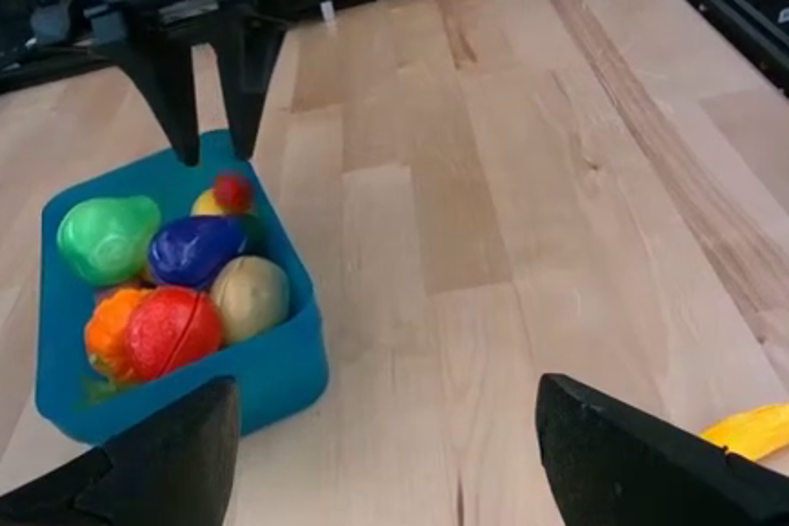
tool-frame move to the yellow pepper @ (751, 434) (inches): right by 6 / down by 2 / forward by 3
